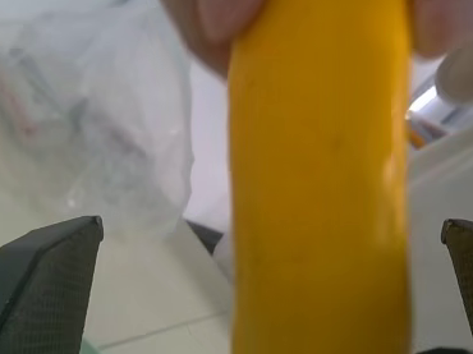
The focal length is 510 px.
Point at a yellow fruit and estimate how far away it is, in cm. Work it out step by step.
Location: (320, 69)
Opposite edges: (234, 192), (404, 191)
Size in pixels = √((404 - 234)² + (192 - 191)²) = 170 px
Actual size ≈ 3.1 cm
Depth = focal length · actual size / size in pixels = 510 · 3.1 / 170 = 9.3 cm
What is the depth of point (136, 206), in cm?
57.6
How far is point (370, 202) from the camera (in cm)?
8.7
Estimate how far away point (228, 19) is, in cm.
9.2
